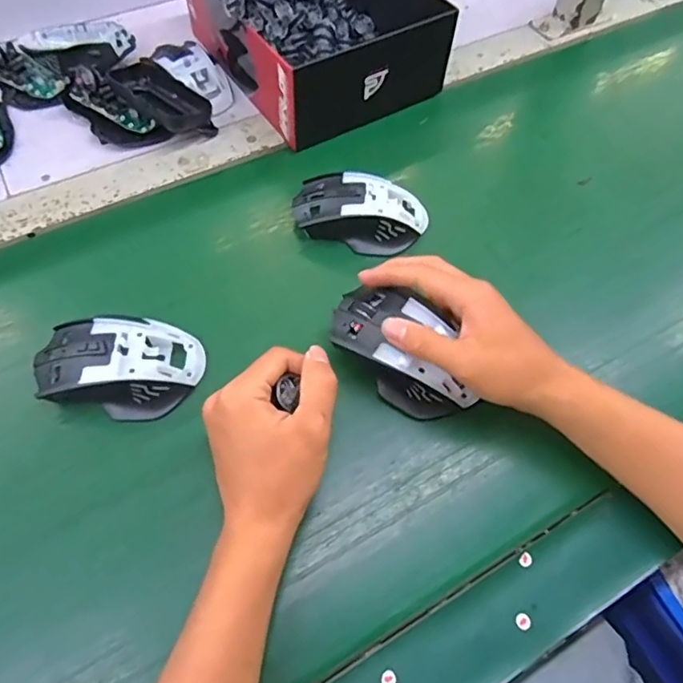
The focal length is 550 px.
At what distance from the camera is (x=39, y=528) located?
1.167 ft

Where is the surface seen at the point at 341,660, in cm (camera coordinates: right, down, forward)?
(0.0, 18.5, 33.2)

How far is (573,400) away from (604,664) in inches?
10.64

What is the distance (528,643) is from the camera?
1.111 feet

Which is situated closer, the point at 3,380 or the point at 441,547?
the point at 441,547

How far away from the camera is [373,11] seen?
1.988 feet

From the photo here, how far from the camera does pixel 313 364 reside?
0.332 meters

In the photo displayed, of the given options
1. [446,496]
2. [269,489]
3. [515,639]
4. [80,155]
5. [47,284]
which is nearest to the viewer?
[269,489]

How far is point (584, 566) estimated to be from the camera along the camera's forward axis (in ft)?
1.176

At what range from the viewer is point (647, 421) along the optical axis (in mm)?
346

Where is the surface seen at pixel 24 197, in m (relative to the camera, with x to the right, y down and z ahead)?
(-0.287, -0.131, 0.478)

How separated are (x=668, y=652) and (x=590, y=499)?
69.5 cm

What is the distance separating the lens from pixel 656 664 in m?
0.867

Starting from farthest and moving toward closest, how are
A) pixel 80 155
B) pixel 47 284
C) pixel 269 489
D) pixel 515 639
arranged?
pixel 80 155 → pixel 47 284 → pixel 515 639 → pixel 269 489

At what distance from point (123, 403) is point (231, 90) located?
354 mm

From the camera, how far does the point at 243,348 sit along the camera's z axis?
493 mm

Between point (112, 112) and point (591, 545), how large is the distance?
545mm

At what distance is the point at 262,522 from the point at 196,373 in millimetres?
136

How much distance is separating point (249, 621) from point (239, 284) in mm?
292

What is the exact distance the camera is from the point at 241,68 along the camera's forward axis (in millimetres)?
557

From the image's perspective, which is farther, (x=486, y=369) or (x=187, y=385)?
(x=187, y=385)

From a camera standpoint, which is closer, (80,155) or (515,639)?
(515,639)

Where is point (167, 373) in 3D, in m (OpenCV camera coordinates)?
(-0.123, 0.022, 0.384)
